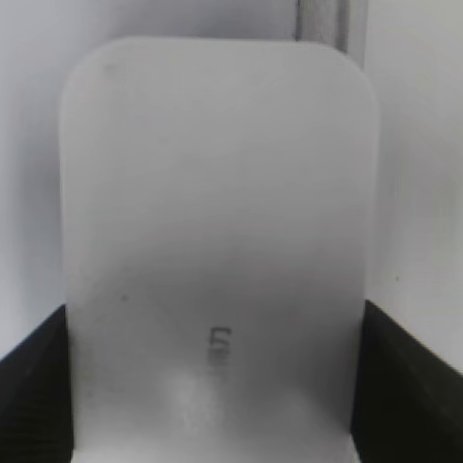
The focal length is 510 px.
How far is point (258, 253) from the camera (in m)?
0.096
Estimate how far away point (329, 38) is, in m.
0.144
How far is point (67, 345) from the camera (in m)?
0.100
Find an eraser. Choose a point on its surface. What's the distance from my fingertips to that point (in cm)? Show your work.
Where the fingertips would meet: pixel (214, 335), depth ≈ 12.1 cm
Eraser: pixel (218, 237), depth ≈ 9.5 cm
Ahead = object depth - fingertip depth = 9.5 - 12.1 = -2.6 cm
Right of the fingertips ≈ 0.1 cm
Down from the fingertips ≈ -2.4 cm
Distance = sqrt(ahead^2 + right^2 + down^2) = sqrt((-2.6)^2 + 0.1^2 + (-2.4)^2) = 3.5 cm
